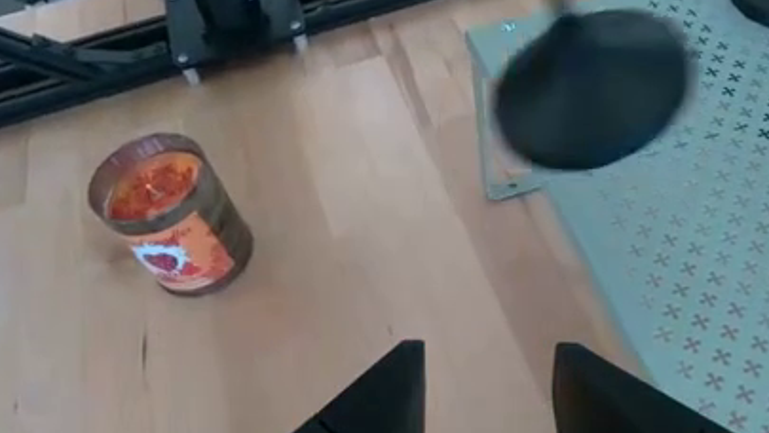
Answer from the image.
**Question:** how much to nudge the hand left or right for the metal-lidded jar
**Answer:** 7.4 in to the left

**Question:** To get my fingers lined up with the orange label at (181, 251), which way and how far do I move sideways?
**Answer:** 7.0 in to the left

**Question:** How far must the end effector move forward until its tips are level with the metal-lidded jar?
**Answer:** Approximately 11.0 in

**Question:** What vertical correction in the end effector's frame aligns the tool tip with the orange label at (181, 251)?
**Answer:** 3.0 in down

